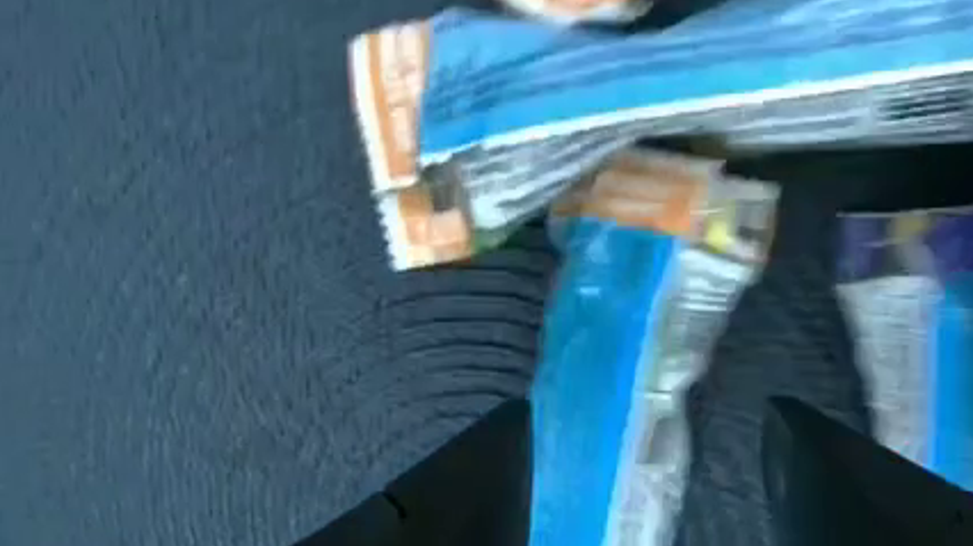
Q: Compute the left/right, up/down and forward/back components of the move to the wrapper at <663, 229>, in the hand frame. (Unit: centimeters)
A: Right by 0.3 centimeters, up by 2.5 centimeters and forward by 2.4 centimeters.
